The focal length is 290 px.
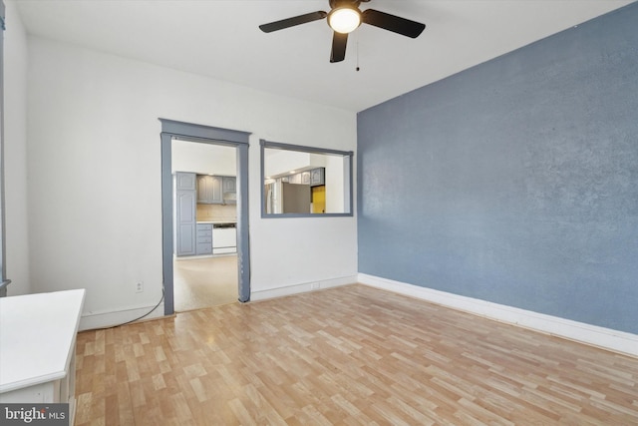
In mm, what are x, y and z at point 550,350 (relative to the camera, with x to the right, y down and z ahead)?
(2042, 1212, 2564)

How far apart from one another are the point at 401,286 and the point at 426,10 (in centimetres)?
340

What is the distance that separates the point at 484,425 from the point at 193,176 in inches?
320

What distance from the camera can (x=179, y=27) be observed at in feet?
9.00

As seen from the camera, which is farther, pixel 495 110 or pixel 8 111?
pixel 495 110

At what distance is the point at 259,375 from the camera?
2180 mm

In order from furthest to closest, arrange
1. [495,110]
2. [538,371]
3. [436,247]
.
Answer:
[436,247] > [495,110] > [538,371]

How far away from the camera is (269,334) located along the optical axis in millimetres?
2914

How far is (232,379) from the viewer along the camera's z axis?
213cm

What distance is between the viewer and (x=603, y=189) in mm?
2611

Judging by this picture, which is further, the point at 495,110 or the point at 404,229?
the point at 404,229

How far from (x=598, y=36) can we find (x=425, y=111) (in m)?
1.77

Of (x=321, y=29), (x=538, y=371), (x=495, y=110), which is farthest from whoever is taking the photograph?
(x=495, y=110)

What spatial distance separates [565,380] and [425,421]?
1.24 m

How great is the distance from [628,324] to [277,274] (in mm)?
3697

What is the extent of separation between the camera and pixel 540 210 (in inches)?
117

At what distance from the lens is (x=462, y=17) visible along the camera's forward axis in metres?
2.63

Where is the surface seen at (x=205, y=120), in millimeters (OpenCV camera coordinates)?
(-1443, -1183, 3713)

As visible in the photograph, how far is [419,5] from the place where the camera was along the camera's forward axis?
2475mm

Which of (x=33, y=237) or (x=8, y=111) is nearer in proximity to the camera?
(x=8, y=111)

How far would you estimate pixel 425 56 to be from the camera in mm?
3273

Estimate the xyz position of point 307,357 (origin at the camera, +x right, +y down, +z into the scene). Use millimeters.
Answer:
(-97, 1217, 2451)

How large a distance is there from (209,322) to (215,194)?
609 centimetres
